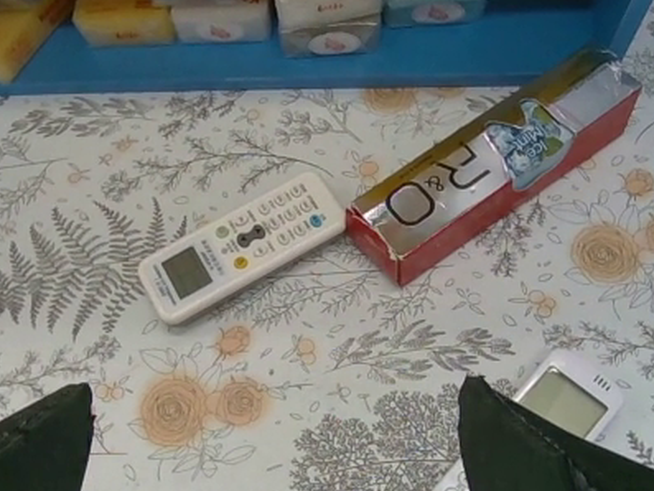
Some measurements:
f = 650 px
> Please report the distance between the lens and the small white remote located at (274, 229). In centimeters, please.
40.0 cm
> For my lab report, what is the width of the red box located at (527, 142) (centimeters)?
5.8 cm
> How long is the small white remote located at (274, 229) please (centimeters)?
12.9 cm
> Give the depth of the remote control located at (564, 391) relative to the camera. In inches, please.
13.7 in
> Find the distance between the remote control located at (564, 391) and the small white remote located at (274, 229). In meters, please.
0.190 m
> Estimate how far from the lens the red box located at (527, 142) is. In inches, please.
14.8 in
